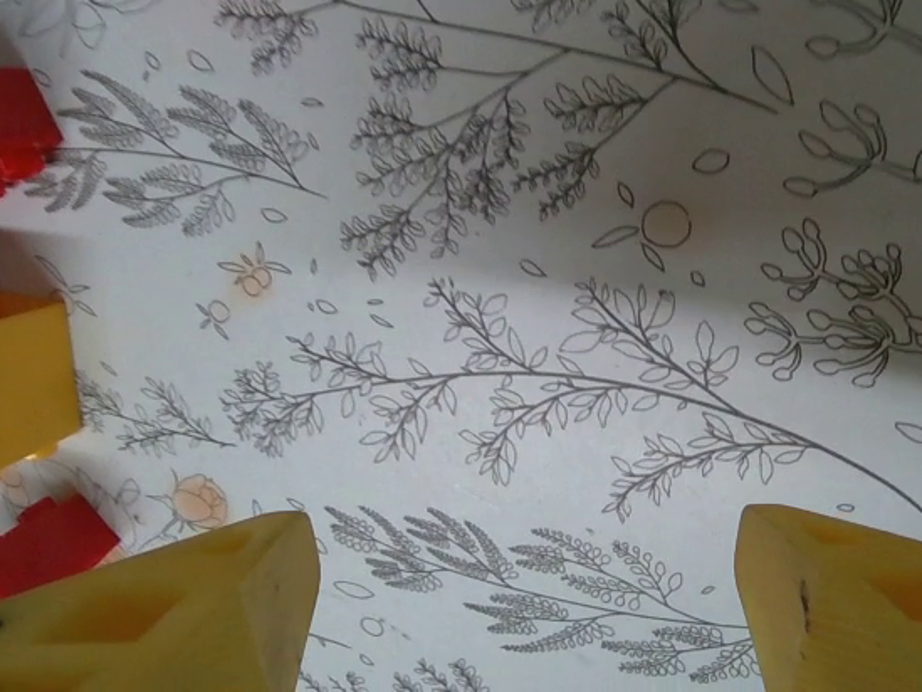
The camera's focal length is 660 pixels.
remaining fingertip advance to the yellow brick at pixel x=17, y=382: 7.0 cm
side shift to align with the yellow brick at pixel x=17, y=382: left 12.8 cm
